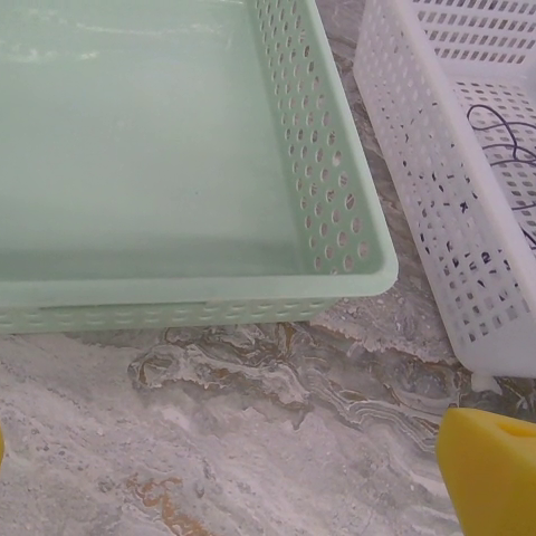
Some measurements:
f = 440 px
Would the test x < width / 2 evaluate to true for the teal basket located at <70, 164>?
yes
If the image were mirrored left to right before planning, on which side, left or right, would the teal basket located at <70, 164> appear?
right
